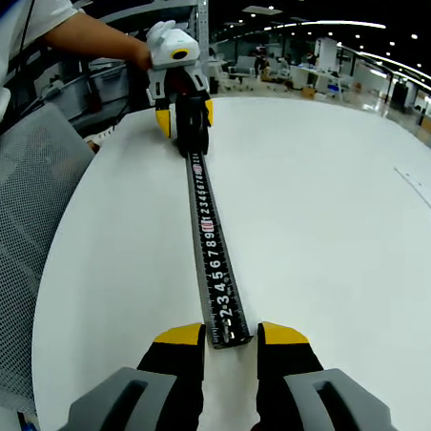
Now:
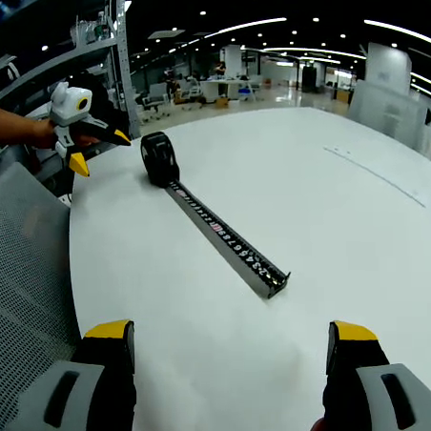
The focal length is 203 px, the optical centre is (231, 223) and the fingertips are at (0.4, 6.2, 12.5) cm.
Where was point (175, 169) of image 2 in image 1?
[204, 139]
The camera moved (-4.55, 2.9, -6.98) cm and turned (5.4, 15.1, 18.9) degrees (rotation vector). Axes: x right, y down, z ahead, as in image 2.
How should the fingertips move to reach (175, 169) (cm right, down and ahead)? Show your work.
Same point in image 1: (204, 139)
Lens distortion: small
With the camera's turn undone = (204, 139) rotated by (-5.4, -15.1, -18.9) degrees = (124, 177)
Parallax in x = 124 - 175 = -51 px
Pixels from centre = 124 - 231 = -107 px
Depth = (focal length * move right - pixels from centre * move ahead) / parallax = (203 * (-4.55) - (-107) * (-6.98)) / (-51) = (-923.65 - 746.86) / (-51) = -1670.51 / (-51) = 32.8 cm
Right of the camera ≈ -9.4 cm
Down from the camera ≈ -9.2 cm
Offset = (right, down, depth) - fingertips = (-9.4, -9.2, 32.8) - (0.4, 6.2, 12.5) = (-9.8, -15.4, 20.3) cm
Would the fingertips close on that exact spot? no
